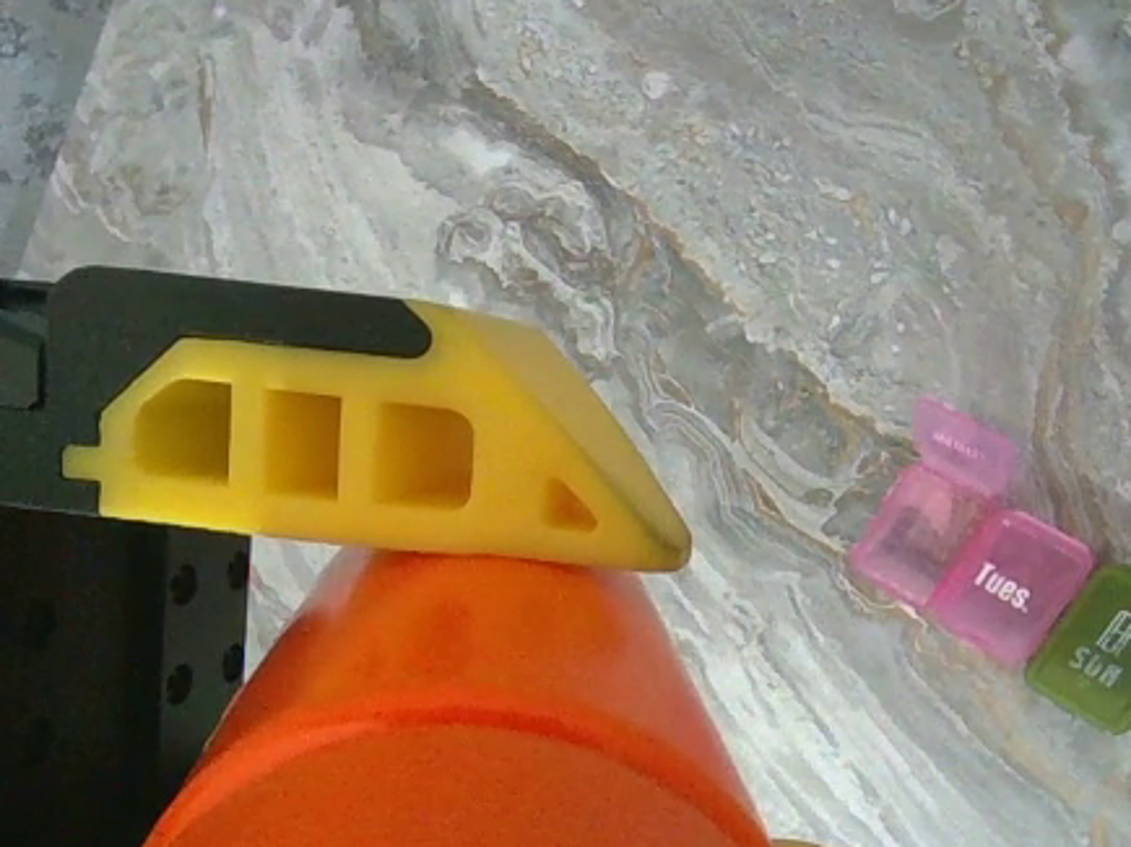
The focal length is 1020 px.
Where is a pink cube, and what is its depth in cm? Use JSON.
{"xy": [1020, 570], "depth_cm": 28.5}
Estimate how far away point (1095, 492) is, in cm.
29.3
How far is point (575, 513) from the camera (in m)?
0.11
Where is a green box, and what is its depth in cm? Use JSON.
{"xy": [1106, 661], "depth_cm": 27.0}
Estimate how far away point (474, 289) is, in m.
0.43
